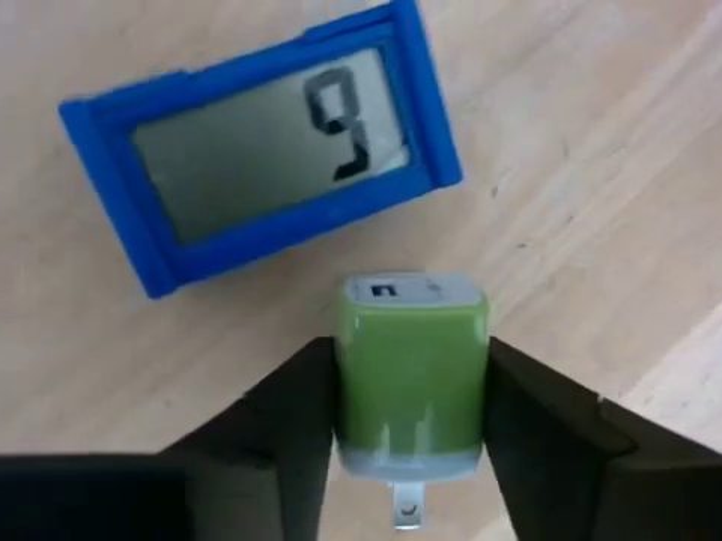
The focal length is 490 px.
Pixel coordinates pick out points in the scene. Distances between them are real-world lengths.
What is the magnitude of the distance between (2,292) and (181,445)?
6.0 centimetres

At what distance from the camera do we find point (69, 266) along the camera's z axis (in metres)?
0.094

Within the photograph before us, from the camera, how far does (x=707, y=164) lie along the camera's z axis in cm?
12.9

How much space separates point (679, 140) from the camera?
4.90 inches

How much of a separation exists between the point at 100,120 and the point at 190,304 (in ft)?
0.130

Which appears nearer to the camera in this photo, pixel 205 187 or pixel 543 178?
pixel 205 187

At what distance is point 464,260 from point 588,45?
0.187 ft

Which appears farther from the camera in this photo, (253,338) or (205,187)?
(253,338)

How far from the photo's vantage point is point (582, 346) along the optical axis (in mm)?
132

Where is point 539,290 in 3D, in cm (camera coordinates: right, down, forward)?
(4.5, 0.5, 12.4)

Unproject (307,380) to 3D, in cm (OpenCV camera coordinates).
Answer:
(-0.9, 1.8, 8.0)

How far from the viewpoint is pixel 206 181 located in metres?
0.087

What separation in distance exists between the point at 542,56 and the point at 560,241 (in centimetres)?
4.4

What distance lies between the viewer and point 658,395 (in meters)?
0.144

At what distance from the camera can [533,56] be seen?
10.9 centimetres

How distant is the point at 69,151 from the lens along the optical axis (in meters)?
0.090

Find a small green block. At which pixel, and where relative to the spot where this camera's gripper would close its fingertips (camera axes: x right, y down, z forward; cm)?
(409,353), offset (-0.1, -0.4, -2.1)

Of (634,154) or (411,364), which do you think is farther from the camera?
(634,154)
